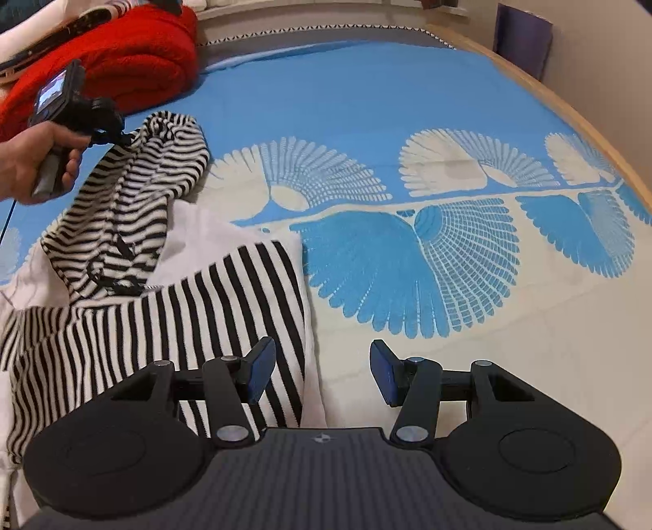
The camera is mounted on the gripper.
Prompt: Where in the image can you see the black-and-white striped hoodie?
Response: column 135, row 253

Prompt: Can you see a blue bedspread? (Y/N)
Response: Y

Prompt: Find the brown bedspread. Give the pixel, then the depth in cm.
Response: brown bedspread not visible

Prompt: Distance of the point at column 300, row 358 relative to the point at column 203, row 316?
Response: approximately 9.6 centimeters

